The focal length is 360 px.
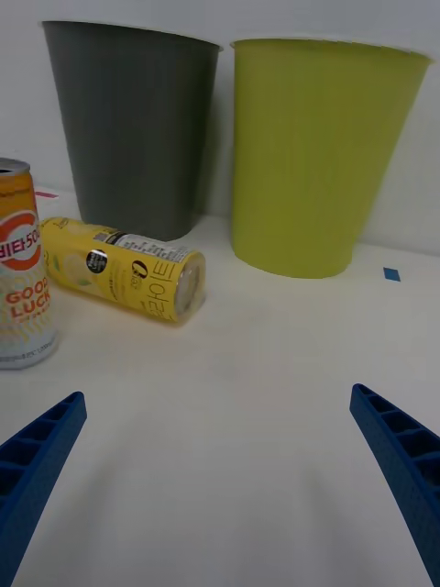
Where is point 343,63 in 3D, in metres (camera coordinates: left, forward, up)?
(-0.105, 0.299, 0.194)

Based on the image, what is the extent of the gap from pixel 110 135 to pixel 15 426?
1.016 ft

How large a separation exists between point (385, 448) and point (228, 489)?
4.19 inches

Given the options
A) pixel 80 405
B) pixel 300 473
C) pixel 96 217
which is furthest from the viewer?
pixel 96 217

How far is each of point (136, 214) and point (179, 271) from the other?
19.3 cm

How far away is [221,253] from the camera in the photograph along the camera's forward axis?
0.466 metres

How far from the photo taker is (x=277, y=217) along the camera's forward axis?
1.284 feet

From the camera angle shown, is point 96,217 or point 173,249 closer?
point 173,249

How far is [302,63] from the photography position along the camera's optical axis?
12.10 inches

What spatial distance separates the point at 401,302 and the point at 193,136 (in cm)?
30.9

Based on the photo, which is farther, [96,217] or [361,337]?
[96,217]

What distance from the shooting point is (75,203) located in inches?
23.35

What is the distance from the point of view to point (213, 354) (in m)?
0.288

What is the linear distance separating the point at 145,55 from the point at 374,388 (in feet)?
1.202

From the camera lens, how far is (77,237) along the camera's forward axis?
31.6cm

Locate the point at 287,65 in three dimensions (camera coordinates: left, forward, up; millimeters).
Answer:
(-60, 313, 201)

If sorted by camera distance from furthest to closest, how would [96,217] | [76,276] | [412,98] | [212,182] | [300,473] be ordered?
[212,182]
[96,217]
[412,98]
[76,276]
[300,473]

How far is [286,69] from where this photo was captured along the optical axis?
0.315 metres

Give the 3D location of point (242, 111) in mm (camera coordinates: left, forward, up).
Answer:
(-25, 373, 191)

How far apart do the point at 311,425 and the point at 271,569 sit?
91 mm

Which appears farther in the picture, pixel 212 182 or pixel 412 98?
pixel 212 182

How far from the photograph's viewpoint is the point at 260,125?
1.164ft

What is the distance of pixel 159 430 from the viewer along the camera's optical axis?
0.722ft
